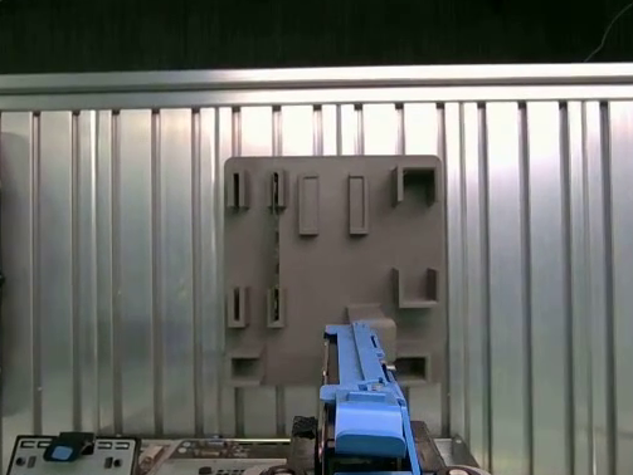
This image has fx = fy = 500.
> Distance of the point at (96, 215) from the lens?
1) 11.6 cm
2) 23.8 cm
3) 5.6 cm
4) 48.8 cm
4
> Which is nearer to the camera, would you say: the point at (84, 451) or the point at (431, 274)?
1) the point at (84, 451)
2) the point at (431, 274)
1
> Please determine whether the point at (310, 349) is closer to the camera than the point at (595, 40).
1) Yes
2) No
1
> how far away is the grey fixture plate at pixel (330, 264) from the camera in this shot
1) 16.4 cm
2) 46.9 cm
3) 79.2 cm
4) 27.7 cm
2
